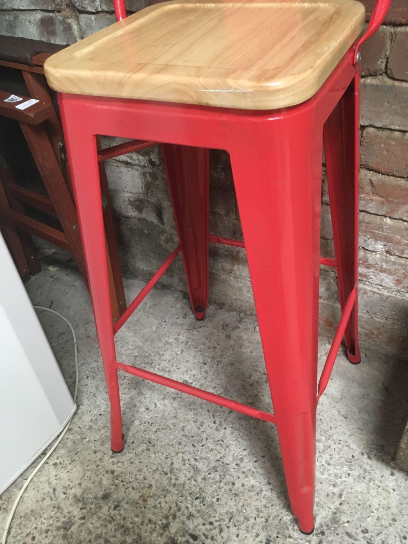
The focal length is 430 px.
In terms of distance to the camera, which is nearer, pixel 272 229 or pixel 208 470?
pixel 272 229

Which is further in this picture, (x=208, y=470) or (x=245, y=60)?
(x=208, y=470)

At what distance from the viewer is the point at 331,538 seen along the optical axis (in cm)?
87

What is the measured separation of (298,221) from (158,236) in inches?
35.2

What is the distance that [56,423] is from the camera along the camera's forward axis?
1.08 meters

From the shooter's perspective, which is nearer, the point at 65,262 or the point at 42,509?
the point at 42,509

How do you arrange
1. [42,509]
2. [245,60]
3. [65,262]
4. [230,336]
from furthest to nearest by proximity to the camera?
[65,262], [230,336], [42,509], [245,60]

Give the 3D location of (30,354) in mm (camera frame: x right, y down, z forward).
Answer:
(-384, 183, 957)

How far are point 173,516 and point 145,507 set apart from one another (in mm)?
69

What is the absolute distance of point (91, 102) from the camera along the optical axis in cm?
58

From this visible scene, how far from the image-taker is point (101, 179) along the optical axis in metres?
1.20

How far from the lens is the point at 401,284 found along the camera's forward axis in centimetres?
104

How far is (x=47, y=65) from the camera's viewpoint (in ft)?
1.92

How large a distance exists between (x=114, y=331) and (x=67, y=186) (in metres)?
0.56

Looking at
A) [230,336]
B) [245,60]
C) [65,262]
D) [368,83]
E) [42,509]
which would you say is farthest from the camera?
[65,262]

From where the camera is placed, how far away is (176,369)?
124cm

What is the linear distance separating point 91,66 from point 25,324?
58 centimetres

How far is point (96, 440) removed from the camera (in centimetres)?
109

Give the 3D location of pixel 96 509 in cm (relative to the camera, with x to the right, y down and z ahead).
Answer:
(-24, 53, 96)

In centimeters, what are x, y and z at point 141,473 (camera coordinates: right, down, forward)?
(-15, 47, 101)

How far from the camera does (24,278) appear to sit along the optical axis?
163 centimetres

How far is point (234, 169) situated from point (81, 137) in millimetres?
244

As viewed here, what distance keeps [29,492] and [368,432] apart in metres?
0.81
